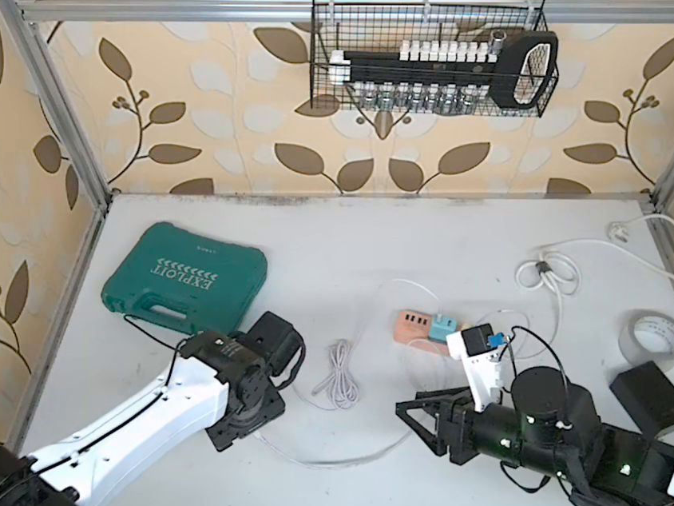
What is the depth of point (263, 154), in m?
1.19
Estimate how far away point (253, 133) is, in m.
1.15
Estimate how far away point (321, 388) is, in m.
0.94
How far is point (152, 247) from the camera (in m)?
1.09
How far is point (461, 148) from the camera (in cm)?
116.8
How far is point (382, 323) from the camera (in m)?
1.04
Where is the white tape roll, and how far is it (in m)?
(650, 336), 1.008 m
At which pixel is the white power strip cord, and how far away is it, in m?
(658, 238), 1.181 m
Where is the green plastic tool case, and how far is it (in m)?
(167, 273), 1.041 m
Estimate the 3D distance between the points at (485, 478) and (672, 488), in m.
0.40
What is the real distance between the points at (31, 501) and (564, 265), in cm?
94.0
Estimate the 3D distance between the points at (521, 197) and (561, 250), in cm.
16.3
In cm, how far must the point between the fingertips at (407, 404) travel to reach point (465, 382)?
10.3
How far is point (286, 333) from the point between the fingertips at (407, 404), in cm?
17.6
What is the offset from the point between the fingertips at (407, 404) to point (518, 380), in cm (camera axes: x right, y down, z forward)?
9.4, -6.1, -14.5
